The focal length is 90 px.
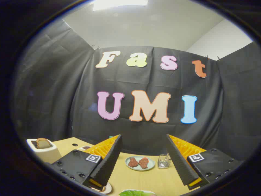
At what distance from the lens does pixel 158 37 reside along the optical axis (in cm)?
175.1

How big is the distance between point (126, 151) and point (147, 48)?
4.427 ft

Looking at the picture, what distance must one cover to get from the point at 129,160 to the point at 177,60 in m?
1.17

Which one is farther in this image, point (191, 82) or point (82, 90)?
point (82, 90)

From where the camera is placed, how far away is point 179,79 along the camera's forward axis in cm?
77.1

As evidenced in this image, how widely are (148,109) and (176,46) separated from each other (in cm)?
244.6

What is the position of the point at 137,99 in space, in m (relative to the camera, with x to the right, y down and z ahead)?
(0.059, 0.015, 0.798)

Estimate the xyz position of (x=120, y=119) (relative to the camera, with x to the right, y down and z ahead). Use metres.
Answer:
(-0.098, 0.218, 0.794)

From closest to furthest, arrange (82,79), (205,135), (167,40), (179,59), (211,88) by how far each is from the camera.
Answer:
(205,135), (211,88), (179,59), (82,79), (167,40)

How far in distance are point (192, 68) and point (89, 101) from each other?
1.20 metres

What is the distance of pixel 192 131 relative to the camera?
24.74 inches

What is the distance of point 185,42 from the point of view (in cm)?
168.7

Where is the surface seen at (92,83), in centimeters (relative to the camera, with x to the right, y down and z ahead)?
(-43.3, -18.9, 94.1)

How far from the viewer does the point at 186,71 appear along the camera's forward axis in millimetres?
774

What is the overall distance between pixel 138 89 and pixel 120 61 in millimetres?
456

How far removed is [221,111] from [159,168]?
90.5cm

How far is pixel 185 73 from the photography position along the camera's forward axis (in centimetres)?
77.3

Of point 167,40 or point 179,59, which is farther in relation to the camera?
point 167,40

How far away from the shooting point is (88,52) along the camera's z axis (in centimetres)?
109.0

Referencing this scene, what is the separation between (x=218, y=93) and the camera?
2.020 ft

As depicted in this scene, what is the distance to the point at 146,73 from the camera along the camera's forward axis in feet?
2.78

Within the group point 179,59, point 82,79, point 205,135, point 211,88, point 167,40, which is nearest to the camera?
point 205,135

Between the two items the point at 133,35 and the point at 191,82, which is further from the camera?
the point at 133,35
